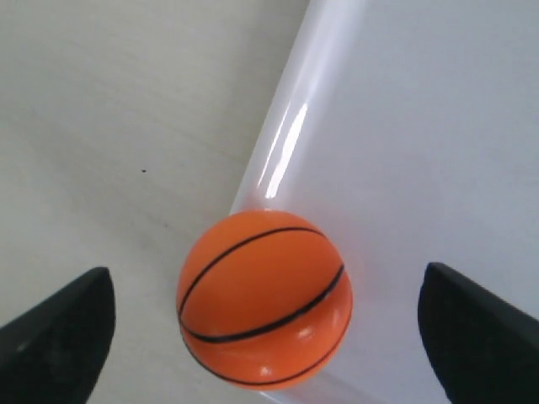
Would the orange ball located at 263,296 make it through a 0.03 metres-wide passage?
nope
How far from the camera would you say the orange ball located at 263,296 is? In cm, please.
around 12 centimetres
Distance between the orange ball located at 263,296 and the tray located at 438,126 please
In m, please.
around 0.09 metres
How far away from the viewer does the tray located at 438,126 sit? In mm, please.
around 154 millimetres
